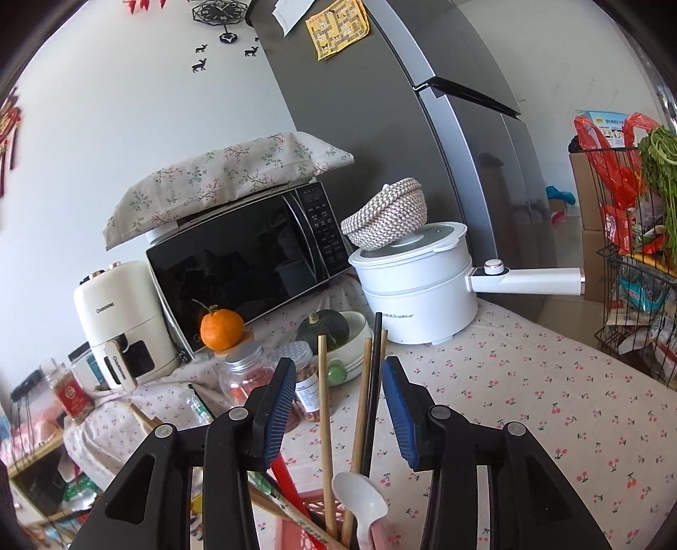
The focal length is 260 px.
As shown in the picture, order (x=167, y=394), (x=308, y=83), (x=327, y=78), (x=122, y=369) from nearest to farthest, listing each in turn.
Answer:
(x=122, y=369) < (x=167, y=394) < (x=327, y=78) < (x=308, y=83)

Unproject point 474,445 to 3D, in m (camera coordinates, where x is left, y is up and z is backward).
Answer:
(-0.039, -0.044, -0.061)

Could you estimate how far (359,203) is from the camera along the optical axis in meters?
0.79

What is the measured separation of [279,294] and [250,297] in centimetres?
6.9

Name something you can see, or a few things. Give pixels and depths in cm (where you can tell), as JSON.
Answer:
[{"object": "basket", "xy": [318, 508], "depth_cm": 15.6}, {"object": "wire cart", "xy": [635, 288]}, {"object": "grey fridge", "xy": [423, 126], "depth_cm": 48.7}, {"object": "white spoon", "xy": [362, 503]}]

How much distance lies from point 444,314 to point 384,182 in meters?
0.43

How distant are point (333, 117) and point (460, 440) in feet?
2.83

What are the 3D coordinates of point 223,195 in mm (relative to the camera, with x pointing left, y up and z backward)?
(242, 211, -469)

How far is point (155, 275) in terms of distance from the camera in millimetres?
422

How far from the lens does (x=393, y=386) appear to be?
9.9 cm

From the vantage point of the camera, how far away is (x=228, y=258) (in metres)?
0.51

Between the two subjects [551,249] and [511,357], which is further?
[551,249]

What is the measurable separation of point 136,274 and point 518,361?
773 millimetres

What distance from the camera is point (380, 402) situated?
0.36 meters

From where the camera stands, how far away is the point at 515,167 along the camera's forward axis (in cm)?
61.6

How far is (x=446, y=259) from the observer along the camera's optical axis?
0.38 meters

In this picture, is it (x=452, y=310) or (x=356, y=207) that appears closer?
(x=452, y=310)

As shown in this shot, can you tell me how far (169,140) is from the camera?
2.084ft
